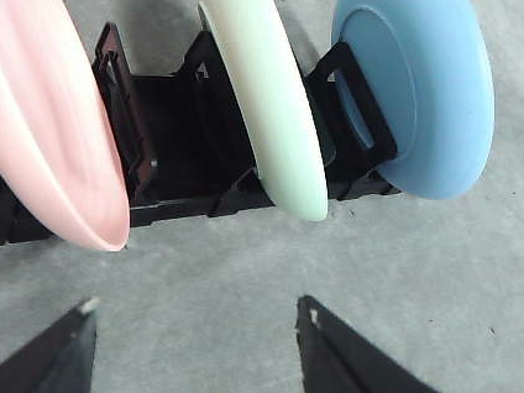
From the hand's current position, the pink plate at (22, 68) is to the left.
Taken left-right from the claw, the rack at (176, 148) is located 1.8 centimetres left.
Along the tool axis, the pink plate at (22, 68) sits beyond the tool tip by 20.6 centimetres.
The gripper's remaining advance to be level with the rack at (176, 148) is 29.2 centimetres.
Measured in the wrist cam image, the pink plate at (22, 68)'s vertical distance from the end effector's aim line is 2.1 centimetres up.
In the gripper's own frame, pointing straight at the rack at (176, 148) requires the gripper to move down.
